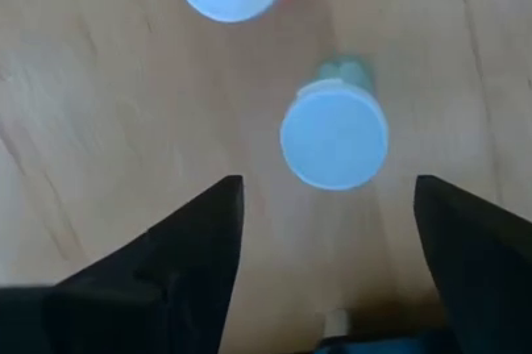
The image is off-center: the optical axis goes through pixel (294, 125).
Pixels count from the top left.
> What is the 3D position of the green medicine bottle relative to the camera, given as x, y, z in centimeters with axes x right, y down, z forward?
(0.9, 0.3, 10.1)
